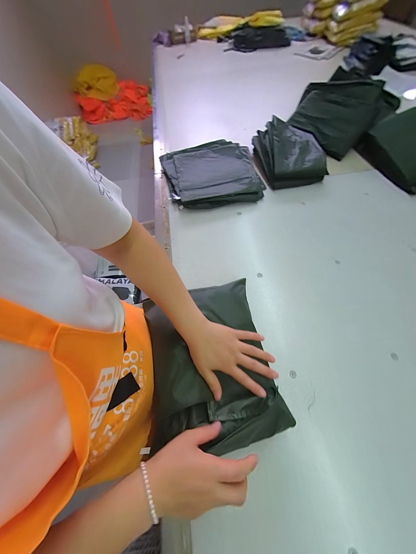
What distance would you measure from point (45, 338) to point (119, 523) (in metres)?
0.229

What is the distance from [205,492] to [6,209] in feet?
1.134

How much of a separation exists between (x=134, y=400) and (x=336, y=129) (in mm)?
1188

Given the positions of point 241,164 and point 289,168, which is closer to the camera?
point 289,168

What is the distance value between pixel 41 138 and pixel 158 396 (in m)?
0.357

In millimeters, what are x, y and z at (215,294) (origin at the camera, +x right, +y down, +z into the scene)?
(17, 38, 420)

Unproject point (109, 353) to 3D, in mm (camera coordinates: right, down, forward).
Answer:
(-118, 92, 229)

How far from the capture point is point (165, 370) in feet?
1.106

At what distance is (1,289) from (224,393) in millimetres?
330

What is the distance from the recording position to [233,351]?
338 millimetres

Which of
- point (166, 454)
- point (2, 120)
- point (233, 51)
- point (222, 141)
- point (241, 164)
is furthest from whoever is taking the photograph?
point (233, 51)

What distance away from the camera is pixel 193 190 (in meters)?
0.674

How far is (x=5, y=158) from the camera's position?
129 millimetres

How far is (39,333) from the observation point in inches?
5.69

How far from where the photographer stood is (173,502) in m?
0.225

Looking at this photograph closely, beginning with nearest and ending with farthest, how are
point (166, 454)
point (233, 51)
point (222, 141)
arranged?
point (166, 454) < point (222, 141) < point (233, 51)

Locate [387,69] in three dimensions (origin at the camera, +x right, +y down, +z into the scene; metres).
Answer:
(1.091, -1.261, 1.162)

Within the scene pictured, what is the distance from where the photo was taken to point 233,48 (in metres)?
1.417

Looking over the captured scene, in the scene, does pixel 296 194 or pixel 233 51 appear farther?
pixel 233 51

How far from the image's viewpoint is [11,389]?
0.451 feet

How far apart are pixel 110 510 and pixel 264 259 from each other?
53.7 centimetres

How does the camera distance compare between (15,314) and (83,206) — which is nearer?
(15,314)

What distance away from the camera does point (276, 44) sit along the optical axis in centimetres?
151.7
